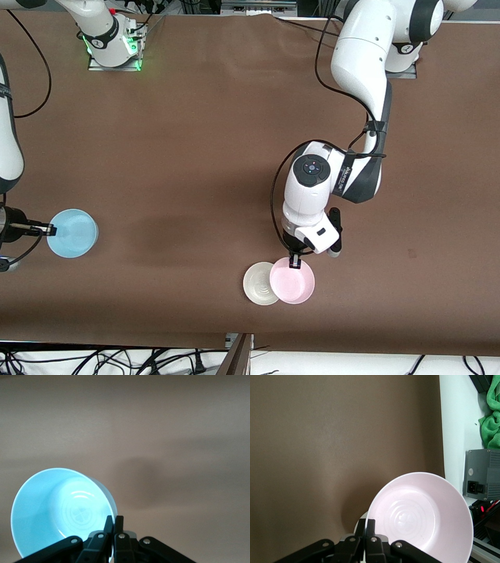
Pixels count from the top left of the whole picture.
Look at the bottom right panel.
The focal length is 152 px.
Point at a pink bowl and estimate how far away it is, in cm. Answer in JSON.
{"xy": [422, 517], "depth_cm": 20.7}
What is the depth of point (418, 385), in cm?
30.5
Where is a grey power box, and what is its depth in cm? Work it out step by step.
Pixel: (481, 475)
Edge pixels: (481, 449), (481, 500)
Size in the image = 500 − 449 = 51 px
True size ≈ 11.8 cm
Depth = focal length × true size / size in the image = 152 × 11.8 / 51 = 35.2 cm
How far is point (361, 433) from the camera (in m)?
0.269
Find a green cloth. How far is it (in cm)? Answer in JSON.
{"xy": [491, 426], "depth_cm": 38.3}
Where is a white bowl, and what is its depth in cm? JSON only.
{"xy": [406, 512], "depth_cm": 20.5}
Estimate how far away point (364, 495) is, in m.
0.280
